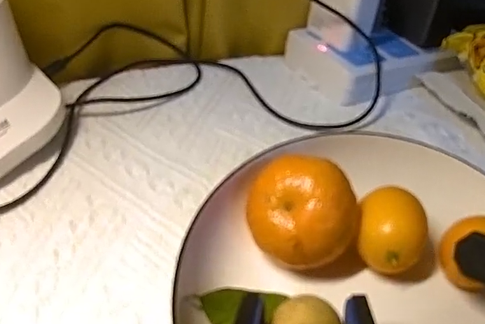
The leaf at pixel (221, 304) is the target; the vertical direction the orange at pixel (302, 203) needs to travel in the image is down.
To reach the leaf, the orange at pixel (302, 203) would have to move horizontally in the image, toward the left.
